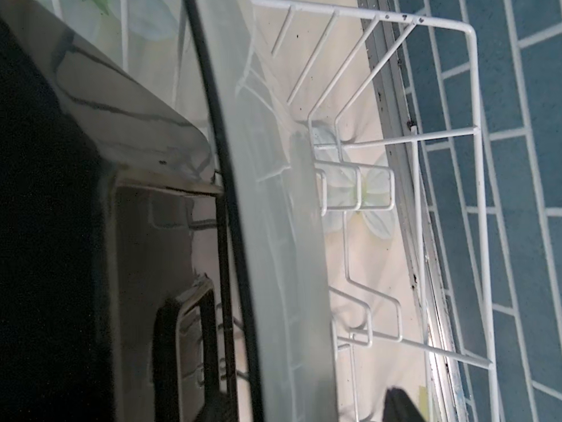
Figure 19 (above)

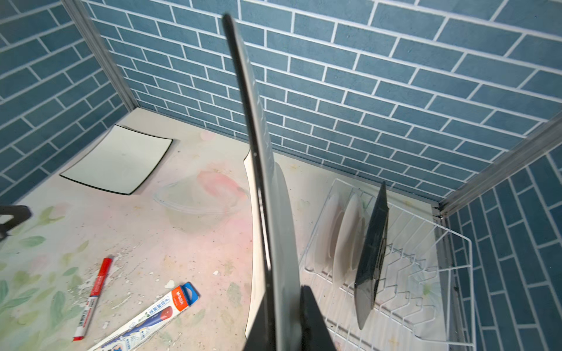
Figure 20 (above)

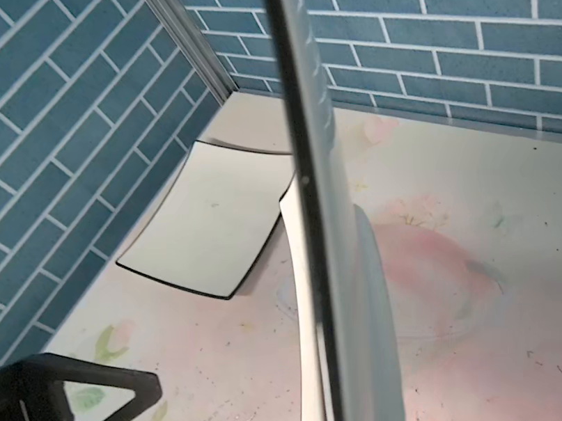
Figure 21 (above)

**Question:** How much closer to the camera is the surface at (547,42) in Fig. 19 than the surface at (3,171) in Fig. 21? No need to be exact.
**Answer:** 0.44 m

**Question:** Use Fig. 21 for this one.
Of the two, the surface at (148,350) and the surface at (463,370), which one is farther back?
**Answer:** the surface at (148,350)

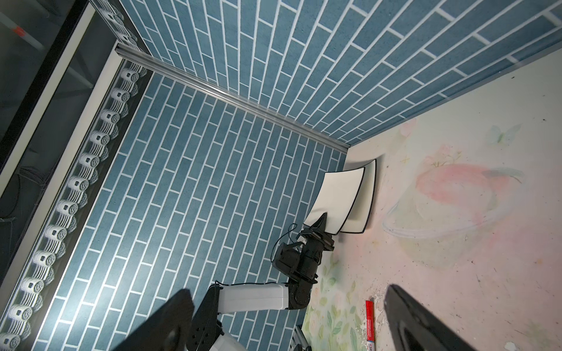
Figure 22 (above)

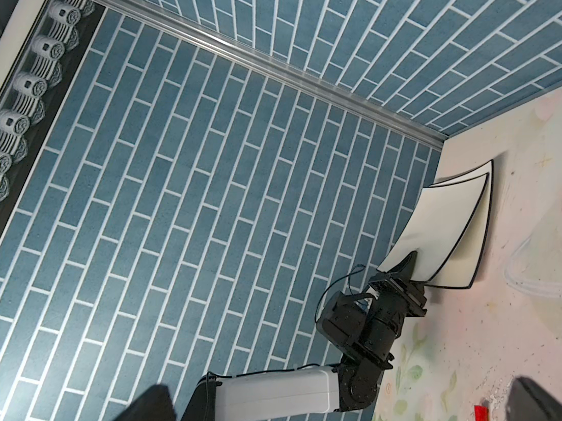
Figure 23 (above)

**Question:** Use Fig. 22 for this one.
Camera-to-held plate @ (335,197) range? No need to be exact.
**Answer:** 0.67 m

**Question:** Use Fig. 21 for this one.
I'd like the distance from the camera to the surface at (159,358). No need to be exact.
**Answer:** 0.62 m

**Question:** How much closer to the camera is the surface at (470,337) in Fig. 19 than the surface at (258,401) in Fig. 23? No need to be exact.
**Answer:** 0.07 m

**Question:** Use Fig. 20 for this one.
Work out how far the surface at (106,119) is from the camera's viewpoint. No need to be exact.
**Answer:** 0.73 m

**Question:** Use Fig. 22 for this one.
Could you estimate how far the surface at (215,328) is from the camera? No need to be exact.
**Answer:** 0.43 m

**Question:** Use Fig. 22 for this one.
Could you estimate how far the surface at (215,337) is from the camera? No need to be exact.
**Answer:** 0.44 m

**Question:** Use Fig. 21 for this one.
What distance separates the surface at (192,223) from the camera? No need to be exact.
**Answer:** 0.72 m

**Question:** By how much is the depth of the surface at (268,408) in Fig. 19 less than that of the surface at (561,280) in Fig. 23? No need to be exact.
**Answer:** 0.31 m

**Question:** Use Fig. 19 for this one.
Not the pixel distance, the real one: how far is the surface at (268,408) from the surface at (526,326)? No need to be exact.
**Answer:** 0.37 m

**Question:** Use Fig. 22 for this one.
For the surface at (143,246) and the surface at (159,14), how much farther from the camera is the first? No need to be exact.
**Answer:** 0.18 m

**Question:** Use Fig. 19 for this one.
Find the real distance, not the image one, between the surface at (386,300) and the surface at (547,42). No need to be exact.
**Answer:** 0.23 m

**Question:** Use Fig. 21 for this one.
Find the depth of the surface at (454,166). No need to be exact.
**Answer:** 0.57 m

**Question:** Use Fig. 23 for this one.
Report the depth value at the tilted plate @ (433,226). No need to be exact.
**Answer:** 0.68 m

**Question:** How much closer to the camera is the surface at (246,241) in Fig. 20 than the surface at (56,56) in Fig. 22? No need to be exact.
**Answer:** 1.08 m

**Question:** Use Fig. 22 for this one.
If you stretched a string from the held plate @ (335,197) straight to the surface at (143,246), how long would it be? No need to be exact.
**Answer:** 0.70 m

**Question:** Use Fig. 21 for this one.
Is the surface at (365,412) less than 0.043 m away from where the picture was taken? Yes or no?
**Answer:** no

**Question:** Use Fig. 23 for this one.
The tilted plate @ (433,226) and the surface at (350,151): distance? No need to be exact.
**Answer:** 0.27 m

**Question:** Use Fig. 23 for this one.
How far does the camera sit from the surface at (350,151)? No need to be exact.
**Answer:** 0.84 m

